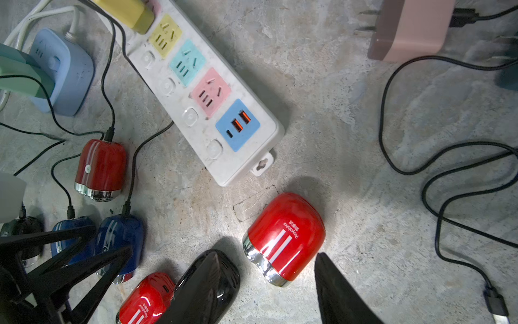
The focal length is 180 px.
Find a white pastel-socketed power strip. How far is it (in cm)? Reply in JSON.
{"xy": [202, 92], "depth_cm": 18.0}
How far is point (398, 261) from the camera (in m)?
0.156
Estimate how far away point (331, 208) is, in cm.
17.2
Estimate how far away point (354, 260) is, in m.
0.165
